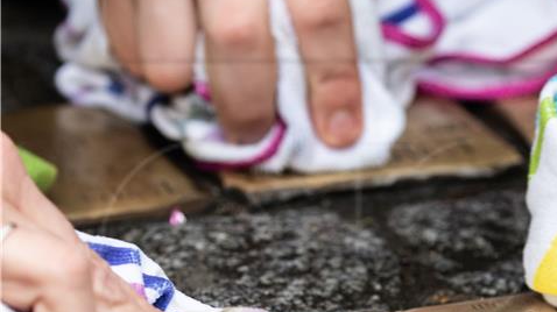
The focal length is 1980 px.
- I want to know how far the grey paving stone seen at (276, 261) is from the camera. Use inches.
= 25.2
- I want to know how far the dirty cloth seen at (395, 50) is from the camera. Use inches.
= 30.0
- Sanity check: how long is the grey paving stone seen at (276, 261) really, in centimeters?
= 9.1
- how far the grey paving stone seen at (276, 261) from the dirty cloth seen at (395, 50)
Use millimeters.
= 150
